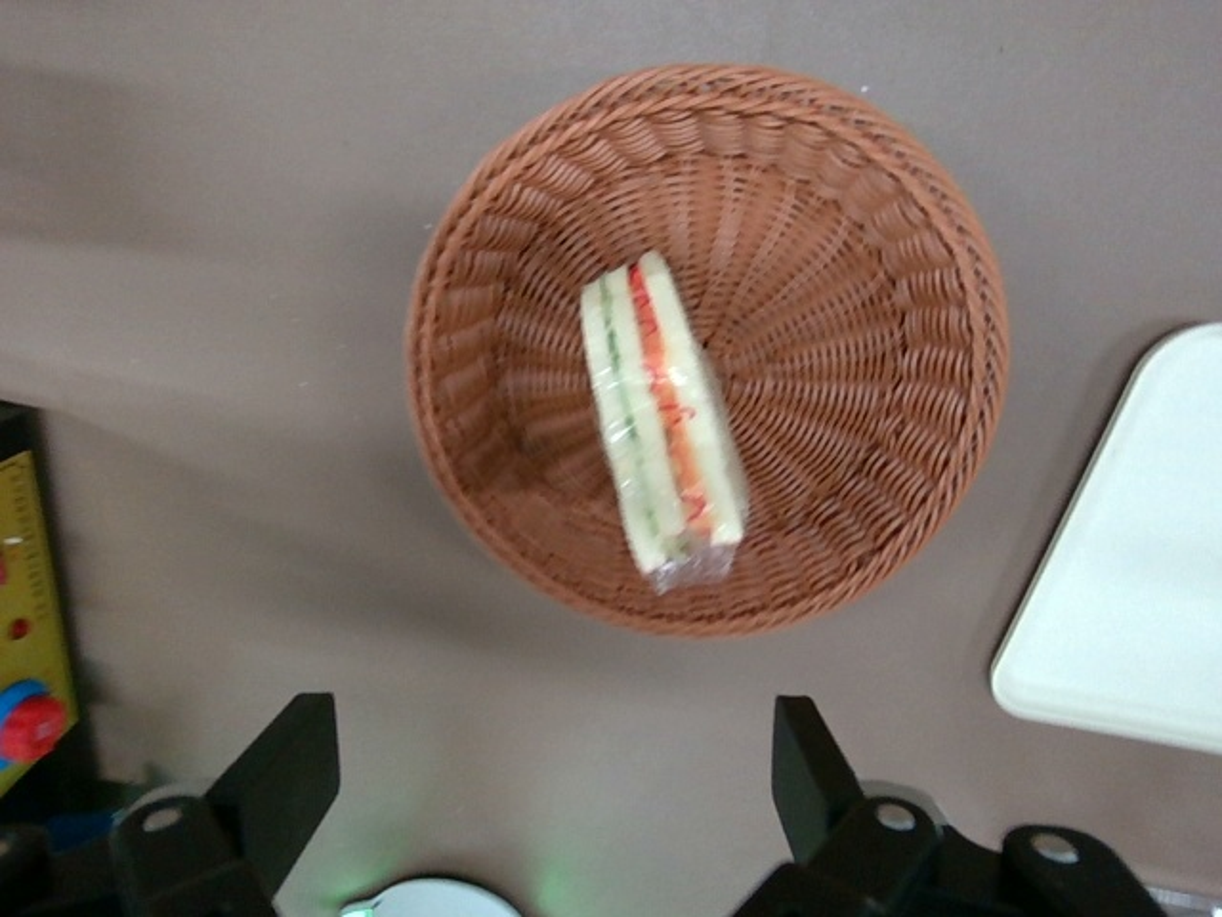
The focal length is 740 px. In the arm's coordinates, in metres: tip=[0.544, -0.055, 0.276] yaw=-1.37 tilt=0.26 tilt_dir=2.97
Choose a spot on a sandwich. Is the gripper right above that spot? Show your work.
Sandwich: pixel (663, 426)
Going straight down, the gripper lands at: (626, 418)
Offset right in the picture ≈ 0.017 m
Offset up in the picture ≈ -0.001 m
Picture right, in the arm's axes = (cos(yaw), sin(yaw)) = (cos(-1.37), sin(-1.37)) = (0.199, -0.980)
Picture up, in the arm's axes = (-sin(yaw), cos(yaw)) = (0.980, 0.199)
Move = offset right · picture right + offset up · picture up = 0.017 · (0.199, -0.980) + (-0.001) · (0.980, 0.199) = (0.002, -0.017) m
Goal = tip + move = (0.544, -0.055) + (0.002, -0.017) = (0.546, -0.072) m
Length of the move = √(0.002² + (-0.017)²) = 0.017 m
Lined up (within 0.02 m)? 0.017 < 0.02, so yes
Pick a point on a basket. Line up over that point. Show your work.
Basket: pixel (841, 213)
Going straight down, the gripper lands at: (626, 418)
Offset right in the picture ≈ 0.102 m
Offset up in the picture ≈ 0.084 m
Picture right, in the arm's axes = (cos(yaw), sin(yaw)) = (cos(-1.37), sin(-1.37)) = (0.199, -0.980)
Picture up, in the arm's axes = (-sin(yaw), cos(yaw)) = (0.980, 0.199)
Move = offset right · picture right + offset up · picture up = 0.102 · (0.199, -0.980) + 0.084 · (0.980, 0.199) = (0.103, -0.083) m
Goal = tip + move = (0.544, -0.055) + (0.103, -0.083) = (0.647, -0.138) m
Length of the move = √(0.103² + (-0.083)²) = 0.132 m
Already lined up (within 0.02 m)? 0.132 ≥ 0.02, so no
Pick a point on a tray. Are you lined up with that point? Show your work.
Tray: pixel (1127, 595)
Going straight down, the gripper lands at: (626, 418)
Offset right in the picture ≈ 0.303 m
Offset up in the picture ≈ -0.141 m
Picture right, in the arm's axes = (cos(yaw), sin(yaw)) = (cos(-1.37), sin(-1.37)) = (0.199, -0.980)
Picture up, in the arm's axes = (-sin(yaw), cos(yaw)) = (0.980, 0.199)
Move = offset right · picture right + offset up · picture up = 0.303 · (0.199, -0.980) + (-0.141) · (0.980, 0.199) = (-0.078, -0.325) m
Goal = tip + move = (0.544, -0.055) + (-0.078, -0.325) = (0.466, -0.380) m
Length of the move = √((-0.078)² + (-0.325)²) = 0.334 m
Lined up (within 0.02 m)? 0.334 ≥ 0.02, so no
